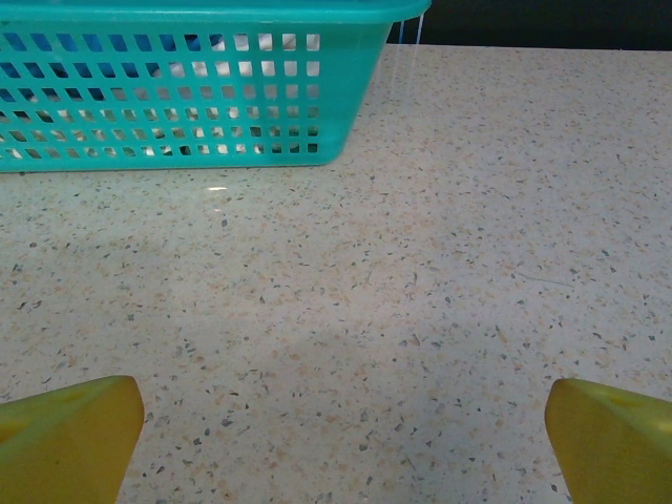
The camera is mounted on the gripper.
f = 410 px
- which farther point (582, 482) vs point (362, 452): point (362, 452)
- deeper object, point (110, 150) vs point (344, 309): point (110, 150)
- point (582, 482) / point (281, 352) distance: 12.1cm
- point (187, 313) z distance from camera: 18.9cm
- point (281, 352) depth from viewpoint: 17.8cm
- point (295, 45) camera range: 18.1cm
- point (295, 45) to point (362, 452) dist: 17.1cm
